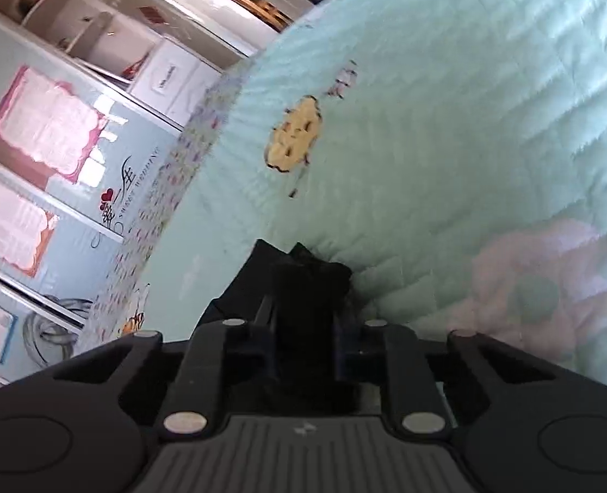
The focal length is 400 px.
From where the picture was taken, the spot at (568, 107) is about 130 mm away.
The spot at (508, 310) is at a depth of 126 mm.
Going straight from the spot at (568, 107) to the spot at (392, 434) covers 144 mm.
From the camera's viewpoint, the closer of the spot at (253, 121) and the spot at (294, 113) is the spot at (294, 113).
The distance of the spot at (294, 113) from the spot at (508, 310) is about 324 mm.
